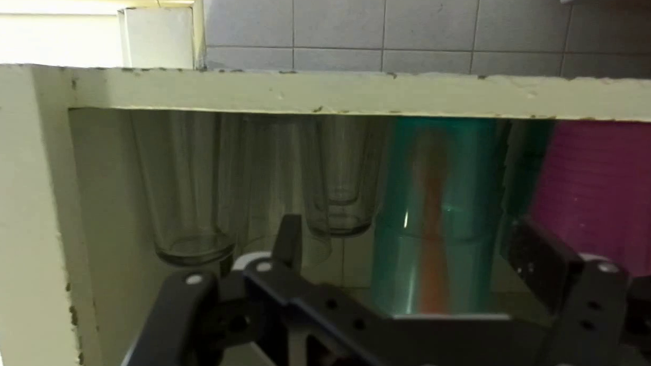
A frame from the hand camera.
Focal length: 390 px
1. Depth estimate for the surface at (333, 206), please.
The depth is 42.4 cm.
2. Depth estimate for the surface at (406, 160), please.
The depth is 25.8 cm.
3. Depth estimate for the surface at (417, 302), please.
The depth is 26.3 cm.
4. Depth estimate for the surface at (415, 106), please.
The depth is 20.0 cm.
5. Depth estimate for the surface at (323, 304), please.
The depth is 9.1 cm.
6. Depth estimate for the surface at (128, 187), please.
The depth is 28.5 cm.
